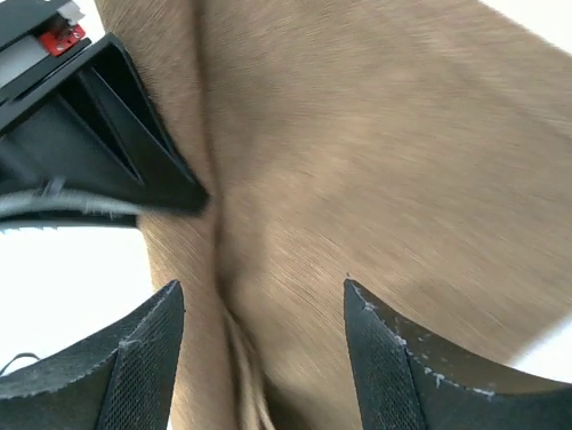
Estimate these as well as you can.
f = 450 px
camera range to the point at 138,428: 9.5 centimetres.
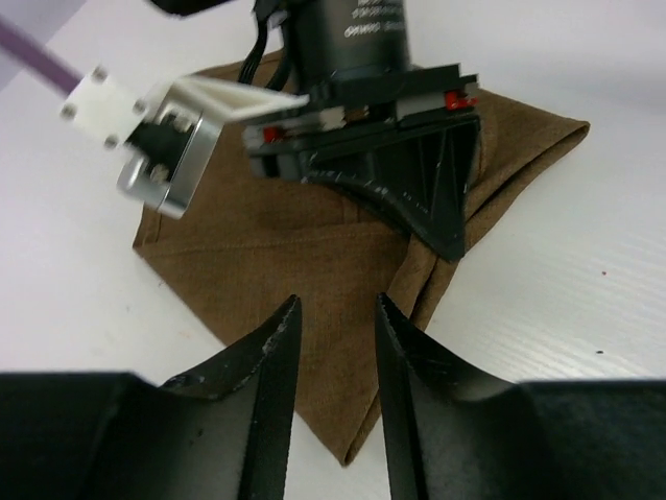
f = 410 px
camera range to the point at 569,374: 21.1 centimetres.
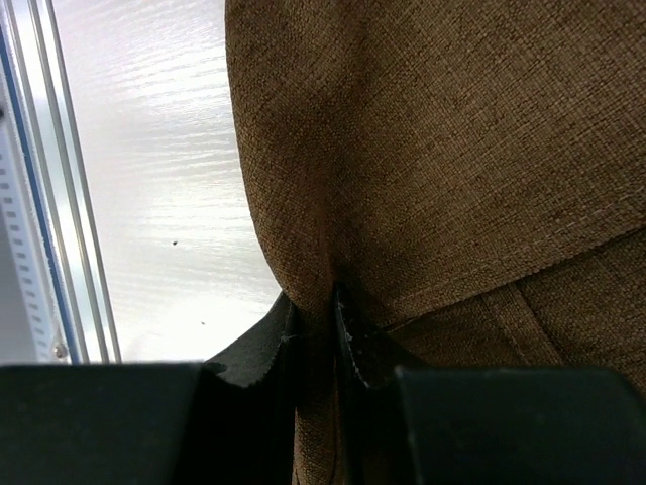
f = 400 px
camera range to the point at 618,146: 9.2 centimetres.
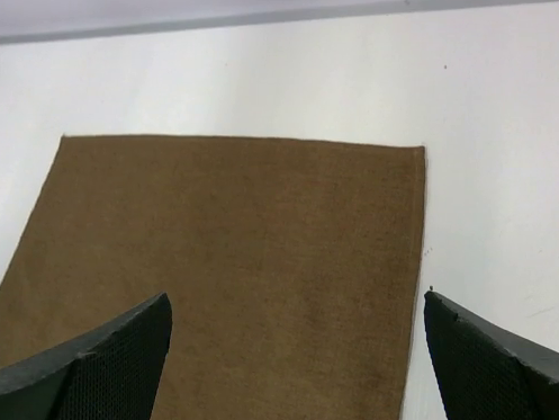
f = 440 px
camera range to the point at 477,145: 39.6 centimetres.
